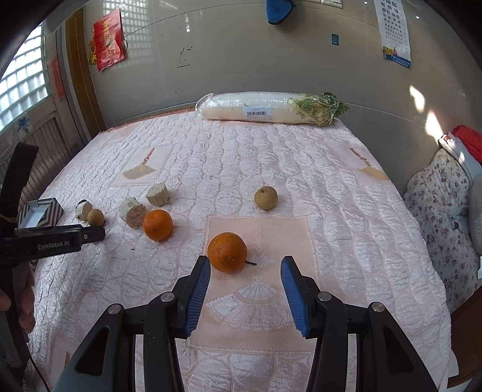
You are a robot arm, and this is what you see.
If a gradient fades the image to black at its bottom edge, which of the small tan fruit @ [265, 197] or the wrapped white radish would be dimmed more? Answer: the small tan fruit
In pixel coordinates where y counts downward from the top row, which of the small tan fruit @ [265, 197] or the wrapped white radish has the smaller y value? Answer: the wrapped white radish
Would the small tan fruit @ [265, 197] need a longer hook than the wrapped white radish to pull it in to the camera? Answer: no
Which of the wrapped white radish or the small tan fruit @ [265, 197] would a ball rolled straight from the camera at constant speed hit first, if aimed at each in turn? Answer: the small tan fruit
